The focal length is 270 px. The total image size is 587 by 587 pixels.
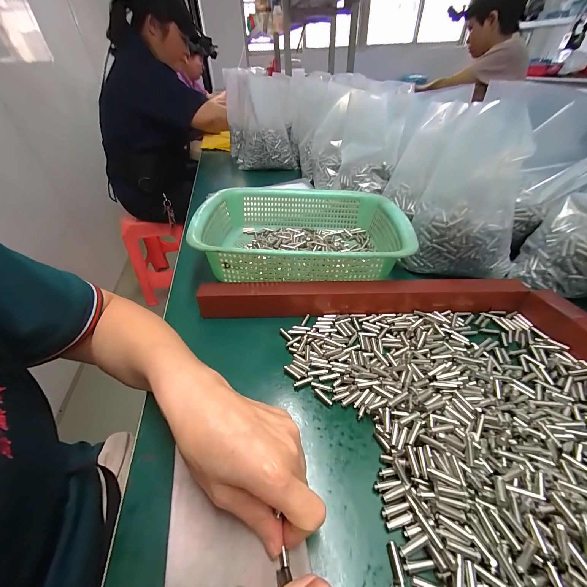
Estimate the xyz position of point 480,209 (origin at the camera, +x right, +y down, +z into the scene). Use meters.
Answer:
(0.264, -0.118, 0.386)

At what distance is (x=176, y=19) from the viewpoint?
915 mm

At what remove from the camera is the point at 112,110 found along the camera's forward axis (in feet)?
3.236

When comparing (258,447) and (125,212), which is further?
(125,212)

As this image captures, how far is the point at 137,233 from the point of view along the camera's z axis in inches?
51.50

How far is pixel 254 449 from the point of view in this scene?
0.167 metres

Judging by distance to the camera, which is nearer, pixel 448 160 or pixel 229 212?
pixel 448 160

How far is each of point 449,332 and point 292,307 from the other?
0.188 m

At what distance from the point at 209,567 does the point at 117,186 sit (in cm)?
131.1

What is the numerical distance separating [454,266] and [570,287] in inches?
5.24

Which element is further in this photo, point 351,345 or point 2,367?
point 351,345

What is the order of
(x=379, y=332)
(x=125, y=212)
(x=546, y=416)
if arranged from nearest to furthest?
(x=546, y=416) → (x=379, y=332) → (x=125, y=212)

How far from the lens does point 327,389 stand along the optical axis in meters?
0.265

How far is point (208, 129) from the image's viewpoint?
101.3 centimetres

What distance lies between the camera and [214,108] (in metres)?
0.933

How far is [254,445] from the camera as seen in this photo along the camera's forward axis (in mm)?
169

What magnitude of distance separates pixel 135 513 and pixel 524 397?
0.341 metres

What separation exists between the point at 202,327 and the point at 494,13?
1572 mm

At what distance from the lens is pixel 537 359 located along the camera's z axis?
0.947 ft

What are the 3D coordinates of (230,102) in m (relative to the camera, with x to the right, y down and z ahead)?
(-0.195, -0.595, 0.850)

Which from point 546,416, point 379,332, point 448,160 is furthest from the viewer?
point 448,160

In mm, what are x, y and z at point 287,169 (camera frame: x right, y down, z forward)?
(-17, -379, 838)

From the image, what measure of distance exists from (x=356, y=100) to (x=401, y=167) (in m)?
0.186
